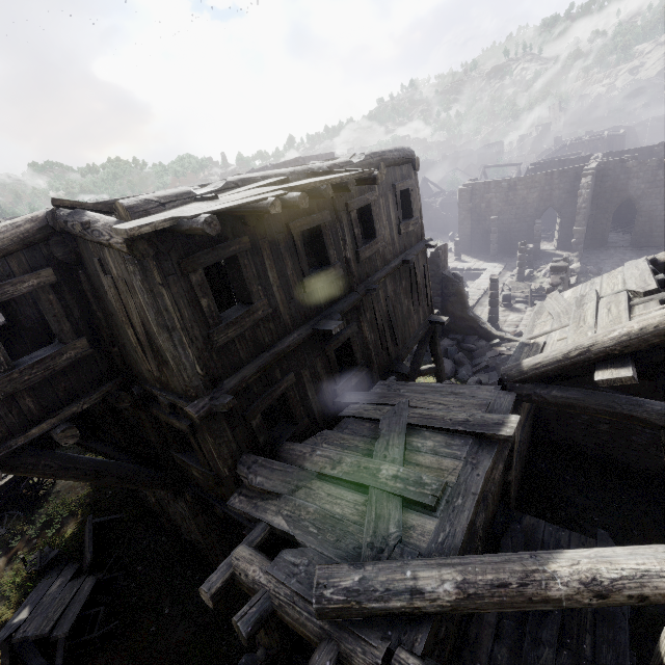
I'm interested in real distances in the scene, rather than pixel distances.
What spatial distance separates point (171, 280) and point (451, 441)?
4832 millimetres

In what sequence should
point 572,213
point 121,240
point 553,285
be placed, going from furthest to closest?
1. point 572,213
2. point 553,285
3. point 121,240

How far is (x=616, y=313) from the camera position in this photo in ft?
20.0

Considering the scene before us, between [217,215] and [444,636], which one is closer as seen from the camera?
[444,636]

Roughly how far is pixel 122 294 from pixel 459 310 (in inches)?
638

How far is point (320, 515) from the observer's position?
15.1 ft

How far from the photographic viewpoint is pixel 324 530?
437cm

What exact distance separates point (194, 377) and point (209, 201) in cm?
259

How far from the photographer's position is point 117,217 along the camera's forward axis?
449cm

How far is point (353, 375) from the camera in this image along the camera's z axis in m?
8.41

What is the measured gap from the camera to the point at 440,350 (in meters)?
13.3

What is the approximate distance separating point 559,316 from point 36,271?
398 inches

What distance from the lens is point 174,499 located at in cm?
814

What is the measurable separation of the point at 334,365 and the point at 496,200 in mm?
31655

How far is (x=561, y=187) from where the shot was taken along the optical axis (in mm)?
28516

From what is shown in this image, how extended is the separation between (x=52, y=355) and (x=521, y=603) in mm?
7059

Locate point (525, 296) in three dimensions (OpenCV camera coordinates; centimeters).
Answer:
(1347, -250, 2323)

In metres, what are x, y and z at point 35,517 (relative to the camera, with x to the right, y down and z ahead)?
(-9.86, 6.16, 11.05)

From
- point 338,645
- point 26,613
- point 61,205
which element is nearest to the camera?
point 338,645

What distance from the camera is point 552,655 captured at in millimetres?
4914

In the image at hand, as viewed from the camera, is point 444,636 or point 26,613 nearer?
point 444,636

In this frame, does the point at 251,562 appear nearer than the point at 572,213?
Yes

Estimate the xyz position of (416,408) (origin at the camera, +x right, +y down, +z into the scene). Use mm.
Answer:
(1556, 1420, 6184)
